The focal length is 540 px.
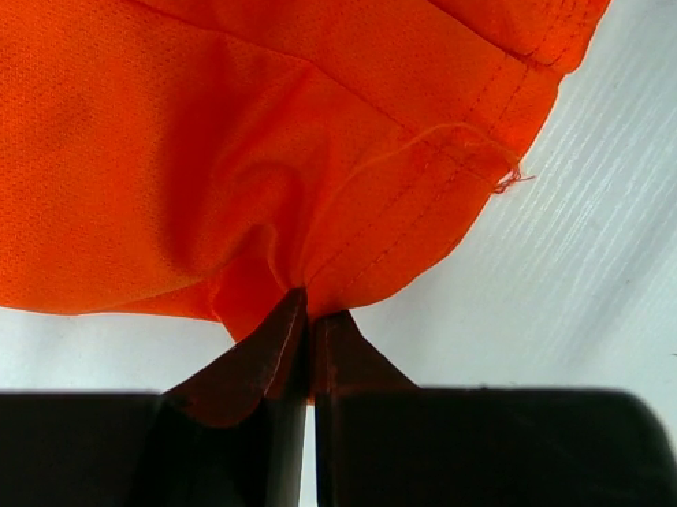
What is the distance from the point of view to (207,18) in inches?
5.05

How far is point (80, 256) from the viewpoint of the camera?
148 millimetres

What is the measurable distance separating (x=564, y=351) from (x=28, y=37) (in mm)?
195

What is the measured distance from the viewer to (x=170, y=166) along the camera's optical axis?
0.141 m

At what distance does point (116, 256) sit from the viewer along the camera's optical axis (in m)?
0.148

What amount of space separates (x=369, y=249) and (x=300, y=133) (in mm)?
36

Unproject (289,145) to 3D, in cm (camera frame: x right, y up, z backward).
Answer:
(-1.3, 2.9, -14.1)

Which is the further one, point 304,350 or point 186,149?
point 186,149

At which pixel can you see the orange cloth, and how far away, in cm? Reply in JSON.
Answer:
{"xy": [244, 84], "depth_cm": 13.5}

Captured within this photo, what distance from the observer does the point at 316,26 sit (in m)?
0.130

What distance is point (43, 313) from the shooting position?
0.165 metres

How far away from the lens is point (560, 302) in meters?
0.188

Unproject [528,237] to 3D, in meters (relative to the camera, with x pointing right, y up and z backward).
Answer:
(0.062, 0.005, -0.174)

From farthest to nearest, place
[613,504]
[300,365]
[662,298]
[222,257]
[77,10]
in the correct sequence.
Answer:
1. [662,298]
2. [222,257]
3. [77,10]
4. [300,365]
5. [613,504]

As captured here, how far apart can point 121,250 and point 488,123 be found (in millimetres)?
107

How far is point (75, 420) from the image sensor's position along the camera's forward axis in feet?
0.107

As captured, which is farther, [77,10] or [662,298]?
[662,298]

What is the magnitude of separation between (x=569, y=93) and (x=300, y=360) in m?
0.115
